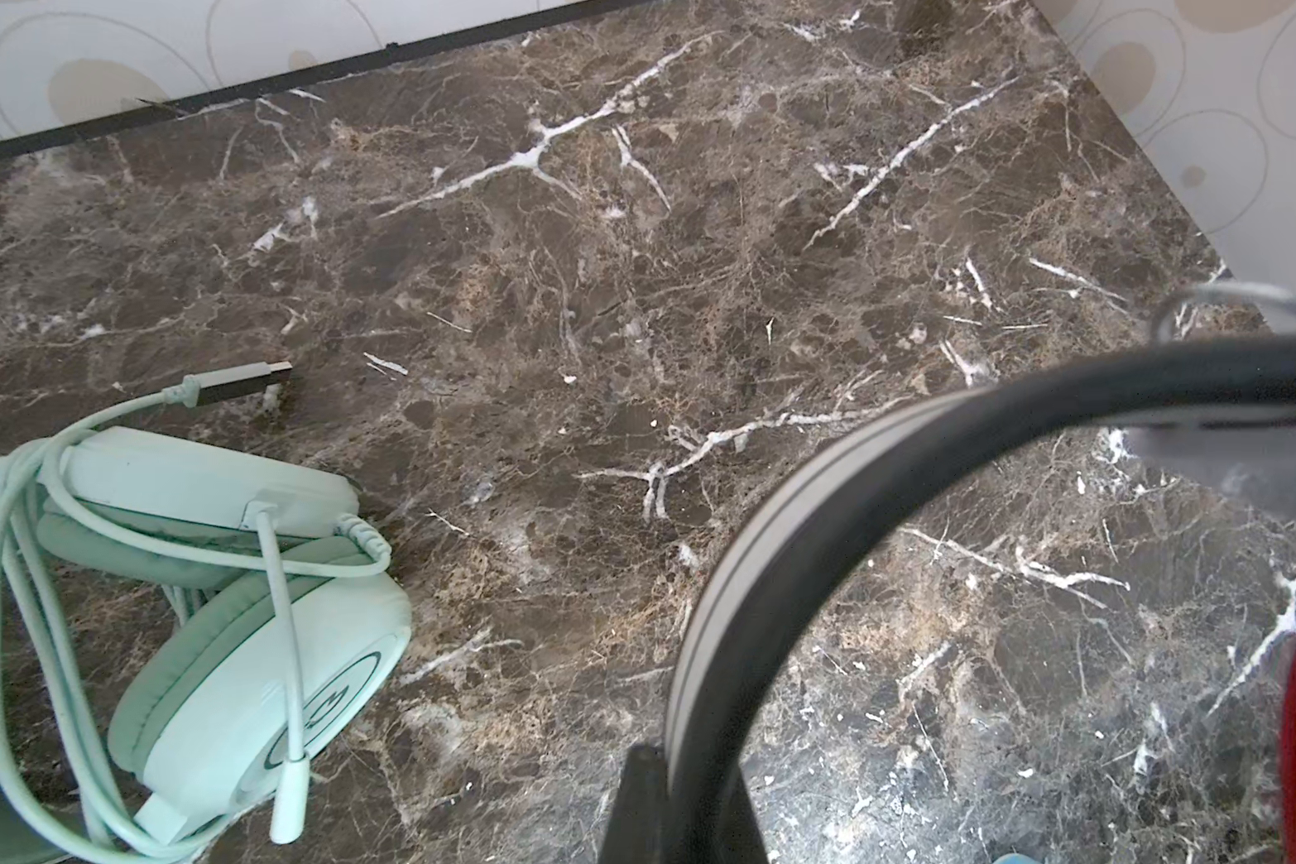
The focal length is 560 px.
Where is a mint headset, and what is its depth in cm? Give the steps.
Pixel: (175, 513)
Edge pixels: (30, 443), (184, 863)
Apparent size = √((184 − 30)² + (863 − 443)²) = 447 px
True size ≈ 16.4 cm
Depth = focal length × true size / apparent size = 560 × 16.4 / 447 = 20.5 cm
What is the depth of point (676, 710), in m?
0.078
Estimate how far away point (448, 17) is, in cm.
40.3
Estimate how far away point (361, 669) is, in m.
0.233
